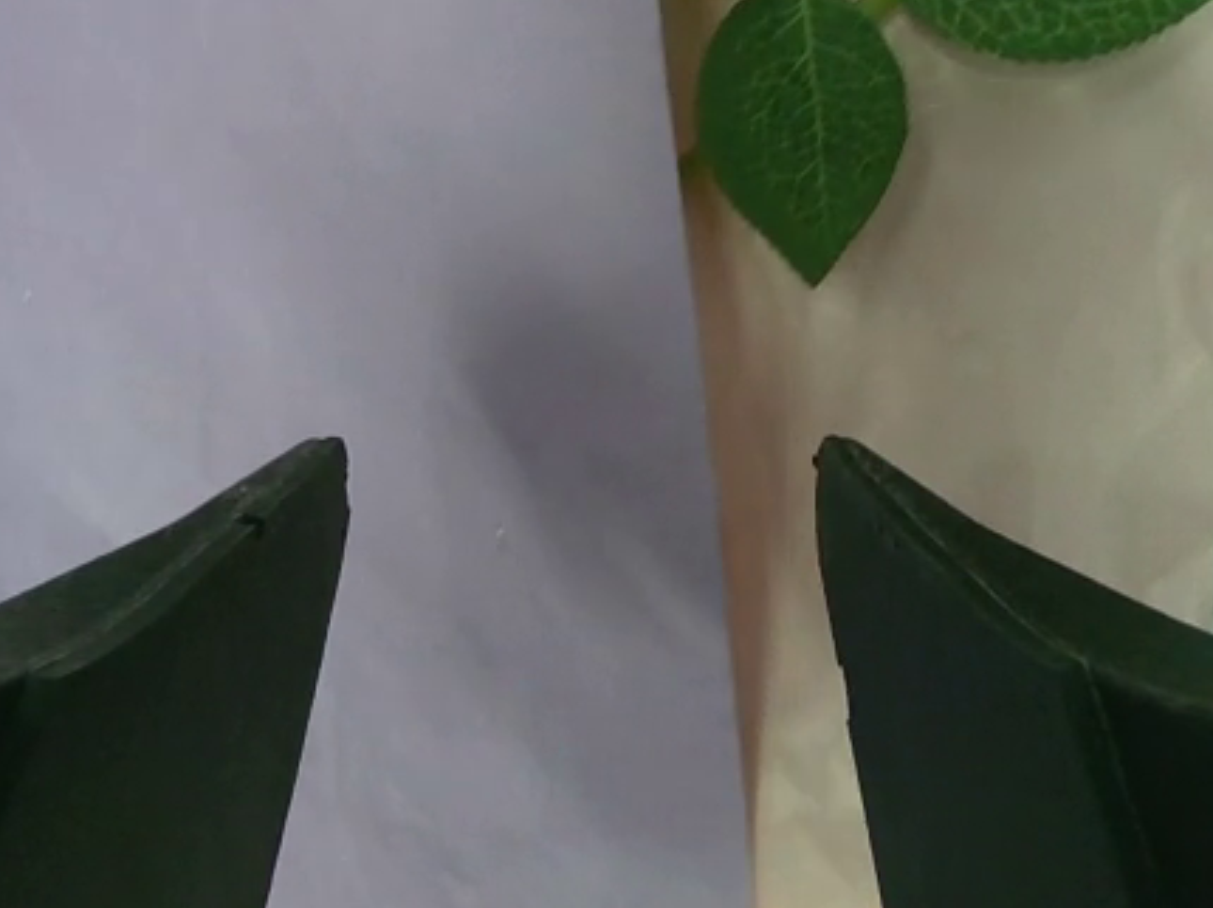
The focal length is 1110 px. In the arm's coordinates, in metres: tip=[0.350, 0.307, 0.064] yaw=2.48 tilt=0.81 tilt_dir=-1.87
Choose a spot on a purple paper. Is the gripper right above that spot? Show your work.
Purple paper: at (74, 221)
Going straight down, the gripper lands at: (662, 406)
Offset right in the image ~ -0.130 m
Offset up in the image ~ 0.029 m
Image right, in the arm's axes = (cos(yaw), sin(yaw)) = (cos(2.48), sin(2.48)) = (-0.789, 0.614)
Image up, in the arm's axes = (-sin(yaw), cos(yaw)) = (-0.614, -0.789)
Move = offset right * image right + offset up * image up = -0.130 * (-0.789, 0.614) + 0.029 * (-0.614, -0.789) = (0.085, -0.103) m
Goal = tip + move = (0.350, 0.307) + (0.085, -0.103) = (0.435, 0.204) m
Distance to move = sqrt(0.085**2 + (-0.103)**2) = 0.134 m
Lined up (within 0.02 m)? 0.134 >= 0.02, so no
